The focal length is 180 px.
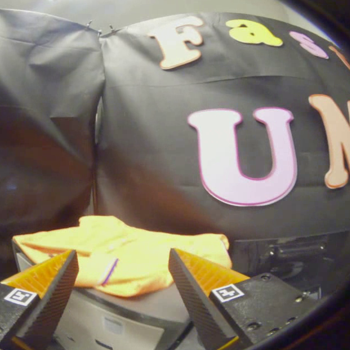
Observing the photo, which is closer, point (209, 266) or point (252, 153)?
point (209, 266)

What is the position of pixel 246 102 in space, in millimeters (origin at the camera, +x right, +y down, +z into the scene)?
(234, -245, 490)

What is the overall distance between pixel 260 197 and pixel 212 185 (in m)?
0.150

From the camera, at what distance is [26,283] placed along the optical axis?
58 mm

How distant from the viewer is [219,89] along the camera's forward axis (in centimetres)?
52.1

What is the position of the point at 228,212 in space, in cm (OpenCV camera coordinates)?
(15.8, 11.8, 49.7)

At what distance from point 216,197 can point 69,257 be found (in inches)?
17.46

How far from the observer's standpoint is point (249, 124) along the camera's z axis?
48.9 centimetres

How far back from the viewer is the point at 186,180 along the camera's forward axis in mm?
534

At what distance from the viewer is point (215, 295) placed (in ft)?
0.231

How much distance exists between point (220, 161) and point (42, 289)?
1.659 feet

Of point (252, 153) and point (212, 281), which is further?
point (252, 153)

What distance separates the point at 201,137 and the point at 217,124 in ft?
0.216

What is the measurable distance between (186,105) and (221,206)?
36.8cm

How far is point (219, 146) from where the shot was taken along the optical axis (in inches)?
20.19

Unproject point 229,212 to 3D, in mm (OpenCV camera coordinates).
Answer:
(160, 120, 497)

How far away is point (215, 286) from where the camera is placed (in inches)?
3.36

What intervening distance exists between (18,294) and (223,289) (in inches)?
4.02

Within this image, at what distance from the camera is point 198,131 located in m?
0.533

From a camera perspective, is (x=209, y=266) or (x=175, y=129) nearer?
(x=209, y=266)

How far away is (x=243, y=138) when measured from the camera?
1.618 feet
